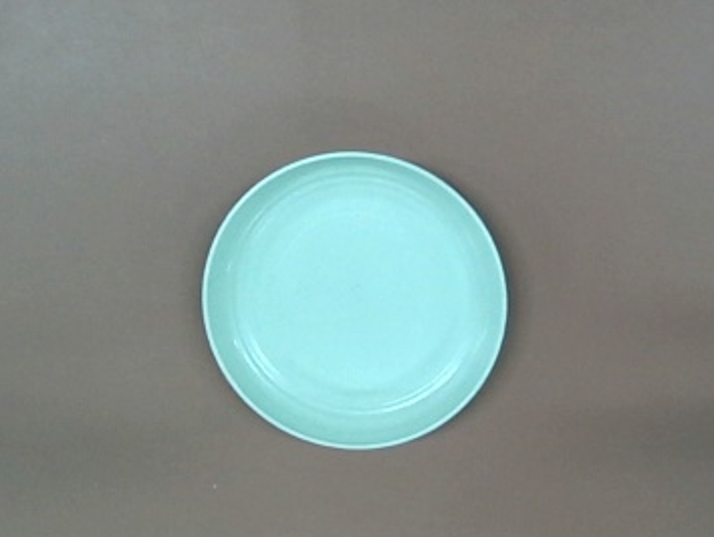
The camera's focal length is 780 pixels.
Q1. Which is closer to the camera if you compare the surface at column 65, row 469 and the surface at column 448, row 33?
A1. the surface at column 448, row 33

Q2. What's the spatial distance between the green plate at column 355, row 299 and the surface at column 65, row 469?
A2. around 9.9 inches

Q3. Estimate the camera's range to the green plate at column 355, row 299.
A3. around 20.9 inches

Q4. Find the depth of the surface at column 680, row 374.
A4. around 20.2 inches

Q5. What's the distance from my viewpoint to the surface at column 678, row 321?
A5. around 20.0 inches

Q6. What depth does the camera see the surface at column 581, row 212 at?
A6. around 19.9 inches

